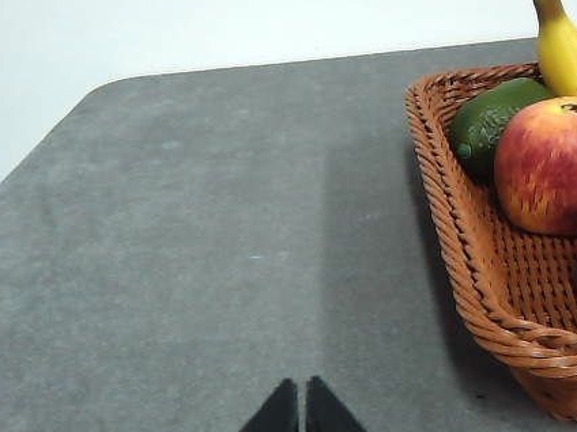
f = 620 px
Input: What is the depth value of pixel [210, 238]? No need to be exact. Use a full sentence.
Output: Measured from the camera, pixel [210, 238] is 40 centimetres away.
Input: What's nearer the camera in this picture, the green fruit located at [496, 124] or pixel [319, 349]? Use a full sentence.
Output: Of the green fruit located at [496, 124] and pixel [319, 349], the one in front from the camera's view is pixel [319, 349].
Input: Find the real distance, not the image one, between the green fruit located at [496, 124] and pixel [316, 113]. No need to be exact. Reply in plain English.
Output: Straight-line distance, the green fruit located at [496, 124] to pixel [316, 113]: 24 centimetres.
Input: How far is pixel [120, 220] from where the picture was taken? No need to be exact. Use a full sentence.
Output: The distance between the lens and pixel [120, 220] is 44 centimetres.
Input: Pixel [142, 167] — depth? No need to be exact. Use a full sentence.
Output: Pixel [142, 167] sits 51 centimetres from the camera.
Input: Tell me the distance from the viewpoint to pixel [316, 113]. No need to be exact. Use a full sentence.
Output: The depth at pixel [316, 113] is 58 centimetres.
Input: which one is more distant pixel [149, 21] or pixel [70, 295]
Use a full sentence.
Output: Depth comparison of pixel [149, 21] and pixel [70, 295]: the farther is pixel [149, 21].
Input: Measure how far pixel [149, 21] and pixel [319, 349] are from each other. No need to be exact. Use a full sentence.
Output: The straight-line distance between pixel [149, 21] and pixel [319, 349] is 52 centimetres.
